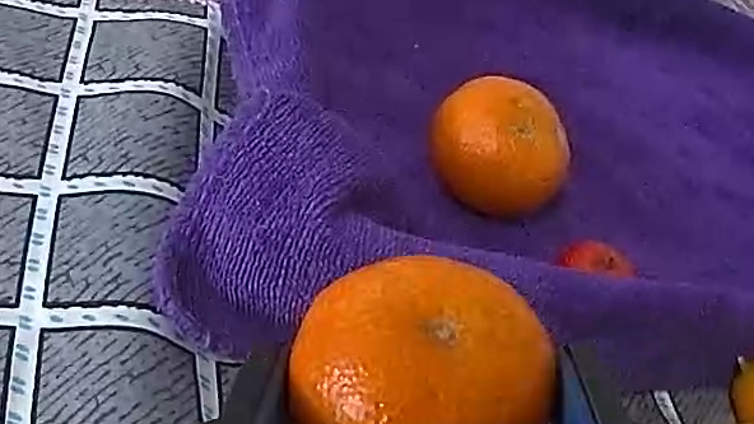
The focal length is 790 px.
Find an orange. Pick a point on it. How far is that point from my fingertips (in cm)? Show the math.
Where the fingertips would meet: at (422, 368), depth ≈ 13.1 cm
Orange: at (418, 367), depth ≈ 9.8 cm
Forward = object depth − fingertip depth = 9.8 − 13.1 = -3.3 cm
Right of the fingertips ≈ 0.0 cm
Down from the fingertips ≈ -0.9 cm
Total distance = √(forward² + right² + down²) = √((-3.3)² + 0.0² + (-0.9)²) = 3.4 cm
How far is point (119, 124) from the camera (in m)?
0.194
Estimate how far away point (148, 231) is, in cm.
17.2
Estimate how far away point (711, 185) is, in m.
0.304
